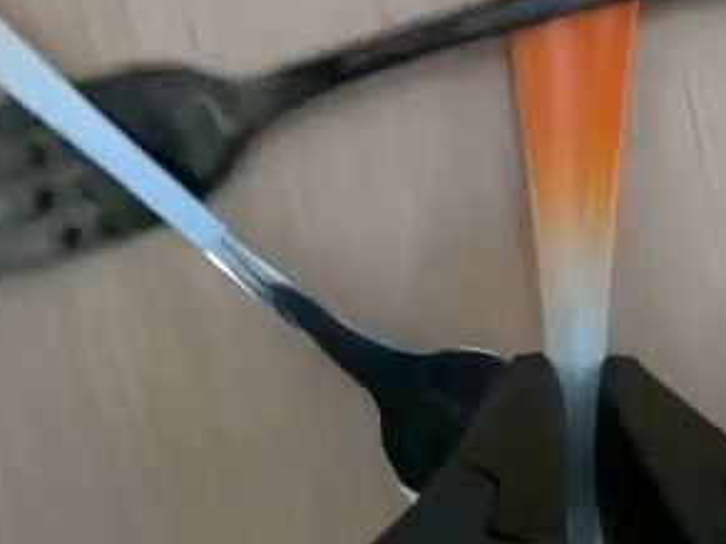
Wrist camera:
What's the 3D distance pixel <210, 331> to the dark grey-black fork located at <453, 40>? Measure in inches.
2.1
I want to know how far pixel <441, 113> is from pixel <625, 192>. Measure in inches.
1.2
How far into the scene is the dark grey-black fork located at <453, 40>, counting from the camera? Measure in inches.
4.4
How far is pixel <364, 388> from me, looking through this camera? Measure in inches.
4.7
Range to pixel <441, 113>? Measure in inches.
4.7
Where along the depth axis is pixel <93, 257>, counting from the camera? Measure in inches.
4.9
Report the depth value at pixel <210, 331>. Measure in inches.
4.8
